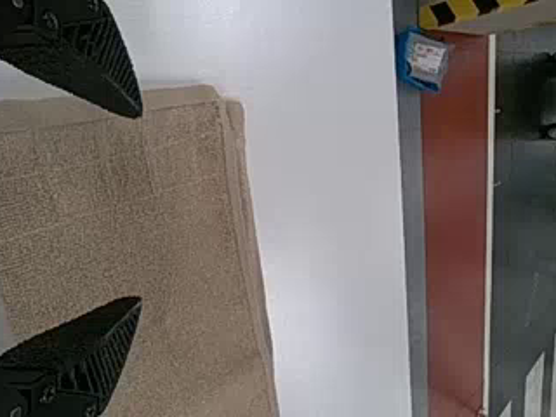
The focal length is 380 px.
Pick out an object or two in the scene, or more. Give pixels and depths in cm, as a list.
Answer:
- towel (138, 209): 24.9 cm

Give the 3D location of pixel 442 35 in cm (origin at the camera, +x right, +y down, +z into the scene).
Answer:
(91.4, -96.3, 205.2)

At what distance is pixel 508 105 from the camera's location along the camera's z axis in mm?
2770

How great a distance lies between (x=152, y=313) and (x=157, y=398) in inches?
2.55

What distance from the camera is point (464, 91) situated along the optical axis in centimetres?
229.8

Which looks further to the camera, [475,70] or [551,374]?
[551,374]

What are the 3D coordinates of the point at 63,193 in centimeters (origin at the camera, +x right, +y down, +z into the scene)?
(-12.4, -0.9, 22.0)

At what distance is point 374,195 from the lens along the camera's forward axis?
0.417 m

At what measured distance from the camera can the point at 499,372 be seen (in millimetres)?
3212

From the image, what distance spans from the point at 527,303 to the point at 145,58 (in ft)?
13.874

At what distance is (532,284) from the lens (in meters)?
3.567

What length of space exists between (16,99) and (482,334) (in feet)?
11.045

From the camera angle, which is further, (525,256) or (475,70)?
(525,256)

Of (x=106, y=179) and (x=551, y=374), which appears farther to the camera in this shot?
(x=551, y=374)

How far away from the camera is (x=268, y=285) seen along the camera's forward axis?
34.0 centimetres

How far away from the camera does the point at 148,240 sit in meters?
0.256

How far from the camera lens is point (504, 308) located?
3158mm

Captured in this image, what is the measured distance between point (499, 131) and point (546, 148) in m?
1.165
